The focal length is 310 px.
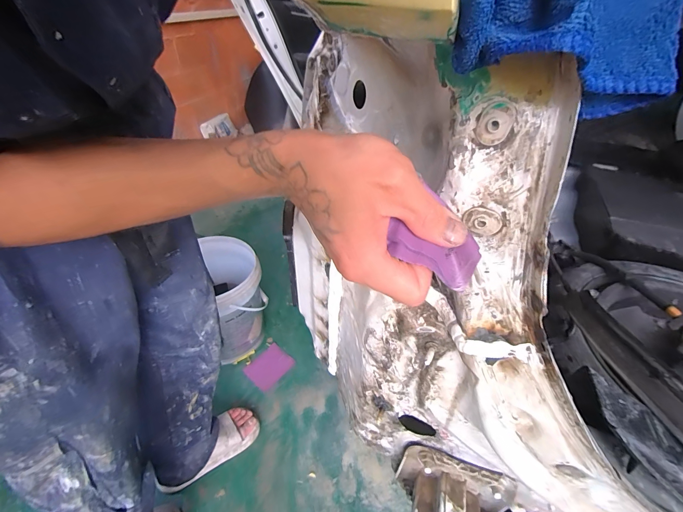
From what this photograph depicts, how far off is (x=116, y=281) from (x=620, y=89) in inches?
18.48

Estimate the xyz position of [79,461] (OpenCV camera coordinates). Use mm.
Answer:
(-335, 263, 394)

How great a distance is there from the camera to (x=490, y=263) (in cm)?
20.0

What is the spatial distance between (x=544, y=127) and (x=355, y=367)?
0.324 meters

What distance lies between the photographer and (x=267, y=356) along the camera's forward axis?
1066 mm

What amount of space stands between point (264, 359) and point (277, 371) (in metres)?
0.065

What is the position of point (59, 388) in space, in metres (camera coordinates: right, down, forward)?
(-0.313, 0.147, 0.342)

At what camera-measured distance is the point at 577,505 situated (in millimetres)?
237

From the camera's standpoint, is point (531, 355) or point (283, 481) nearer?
point (531, 355)

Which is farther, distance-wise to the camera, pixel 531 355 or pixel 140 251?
pixel 140 251

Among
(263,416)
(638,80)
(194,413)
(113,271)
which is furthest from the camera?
(263,416)

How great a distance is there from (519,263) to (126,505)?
61.8 cm

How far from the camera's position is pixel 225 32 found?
2.257 meters

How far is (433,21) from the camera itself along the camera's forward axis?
4.65 inches

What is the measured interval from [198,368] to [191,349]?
0.077 meters

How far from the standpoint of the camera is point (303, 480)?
805mm

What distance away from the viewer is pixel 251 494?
774 millimetres

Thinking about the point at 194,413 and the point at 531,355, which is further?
the point at 194,413

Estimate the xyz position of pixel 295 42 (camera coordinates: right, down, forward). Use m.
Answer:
(-0.205, -0.954, 1.374)

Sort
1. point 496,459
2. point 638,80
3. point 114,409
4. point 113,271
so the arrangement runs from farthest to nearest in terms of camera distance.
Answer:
1. point 114,409
2. point 113,271
3. point 496,459
4. point 638,80

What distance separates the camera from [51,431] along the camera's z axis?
0.348 metres

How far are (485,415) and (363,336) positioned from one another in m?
0.136

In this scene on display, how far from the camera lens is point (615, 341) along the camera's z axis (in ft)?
0.885
